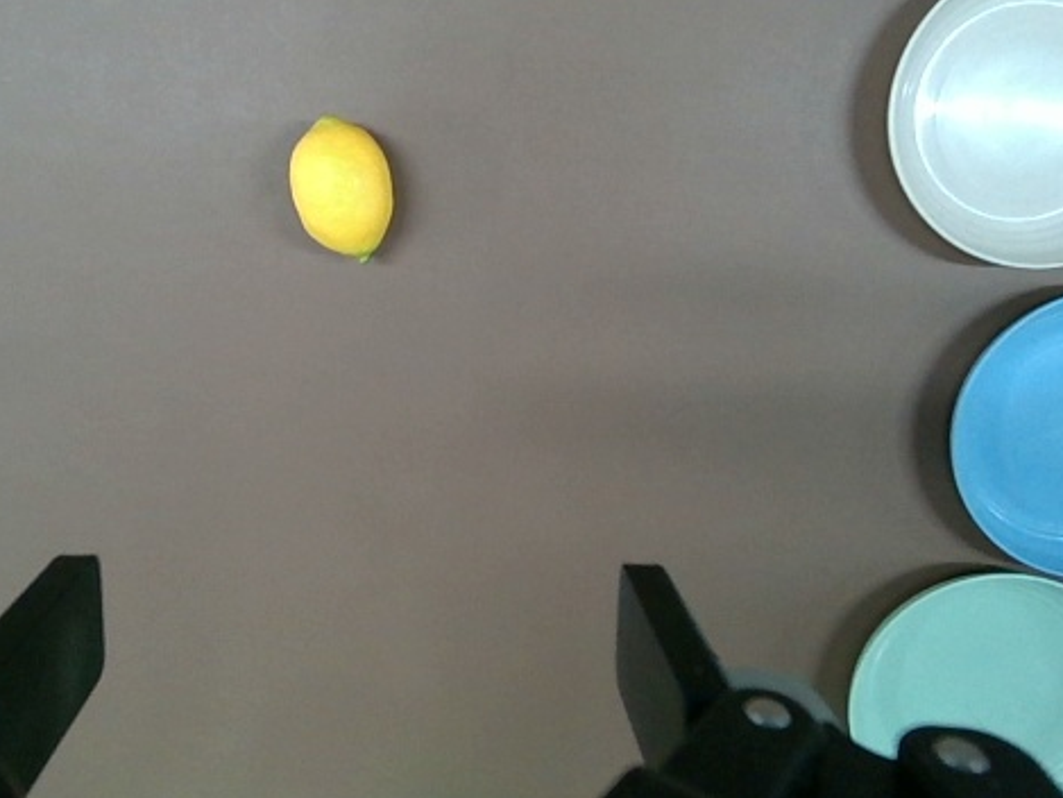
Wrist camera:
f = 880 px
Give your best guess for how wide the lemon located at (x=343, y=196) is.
~65 mm

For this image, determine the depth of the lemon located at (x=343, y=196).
~540 mm

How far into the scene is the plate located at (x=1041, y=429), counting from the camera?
~585 mm

